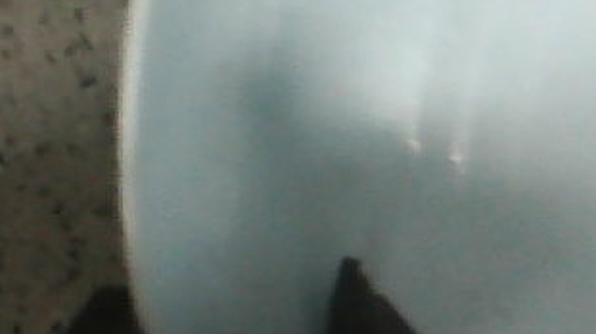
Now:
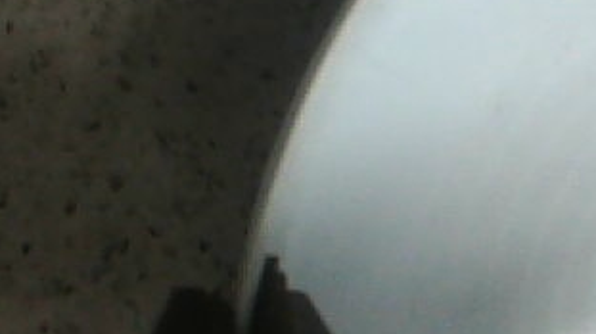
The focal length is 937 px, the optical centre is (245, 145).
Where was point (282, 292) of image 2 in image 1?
on the gripper
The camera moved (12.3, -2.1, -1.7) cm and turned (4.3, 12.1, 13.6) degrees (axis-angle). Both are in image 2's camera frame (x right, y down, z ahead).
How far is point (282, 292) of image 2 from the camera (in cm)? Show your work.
In image 1: it moves with the camera, so can't triangulate
Estimated depth ≈ 12.0 cm
